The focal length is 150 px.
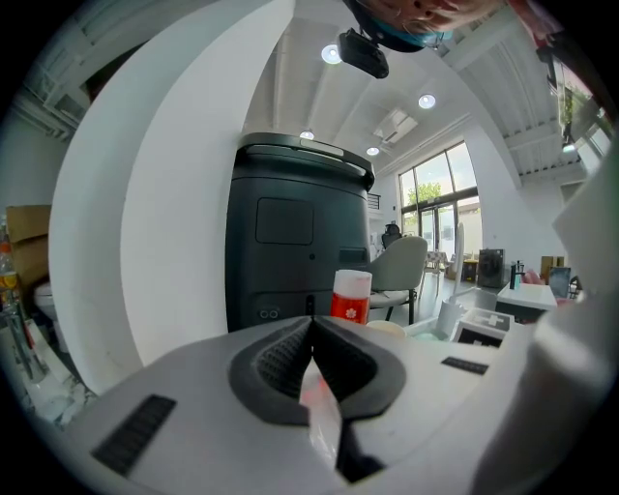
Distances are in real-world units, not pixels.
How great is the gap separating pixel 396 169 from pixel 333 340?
701.4 cm

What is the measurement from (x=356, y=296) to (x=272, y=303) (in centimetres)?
24.9

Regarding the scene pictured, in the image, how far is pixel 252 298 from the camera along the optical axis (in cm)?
35.3

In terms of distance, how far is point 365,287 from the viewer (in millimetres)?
193

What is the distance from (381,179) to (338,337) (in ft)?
24.333

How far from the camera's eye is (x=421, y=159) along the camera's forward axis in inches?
154.72

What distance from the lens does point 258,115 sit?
3972 millimetres

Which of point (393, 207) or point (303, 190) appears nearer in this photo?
point (303, 190)

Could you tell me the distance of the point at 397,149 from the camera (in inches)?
169.94

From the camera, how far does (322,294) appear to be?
1.314 ft

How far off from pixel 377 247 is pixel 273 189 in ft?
20.713

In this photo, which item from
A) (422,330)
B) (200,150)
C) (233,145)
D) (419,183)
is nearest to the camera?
(200,150)

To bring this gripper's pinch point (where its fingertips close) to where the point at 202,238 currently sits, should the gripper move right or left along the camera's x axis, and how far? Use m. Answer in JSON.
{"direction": "left", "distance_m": 0.173}

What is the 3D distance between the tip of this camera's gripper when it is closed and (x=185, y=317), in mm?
173

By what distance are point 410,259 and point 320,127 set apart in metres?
5.922

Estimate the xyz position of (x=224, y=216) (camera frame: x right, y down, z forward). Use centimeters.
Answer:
(-17.5, -6.2, 27.5)

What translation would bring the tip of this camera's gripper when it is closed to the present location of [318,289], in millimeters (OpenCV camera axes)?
(18, 68, 286)

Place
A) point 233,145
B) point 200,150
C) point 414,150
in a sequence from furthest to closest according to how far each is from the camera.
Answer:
point 414,150 → point 233,145 → point 200,150

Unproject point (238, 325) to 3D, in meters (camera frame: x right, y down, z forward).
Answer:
(-0.192, 0.216, 0.346)

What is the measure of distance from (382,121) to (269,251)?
5.865 metres

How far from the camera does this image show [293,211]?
380mm

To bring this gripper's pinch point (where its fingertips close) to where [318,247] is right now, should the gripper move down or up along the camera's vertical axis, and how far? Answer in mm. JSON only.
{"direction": "up", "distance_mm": 48}

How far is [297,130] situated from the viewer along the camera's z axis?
476.8 cm

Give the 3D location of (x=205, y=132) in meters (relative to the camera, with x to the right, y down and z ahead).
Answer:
(-0.150, -0.165, 0.153)

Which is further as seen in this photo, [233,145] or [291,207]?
[291,207]

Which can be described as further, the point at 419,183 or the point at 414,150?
the point at 419,183

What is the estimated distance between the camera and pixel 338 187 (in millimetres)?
429
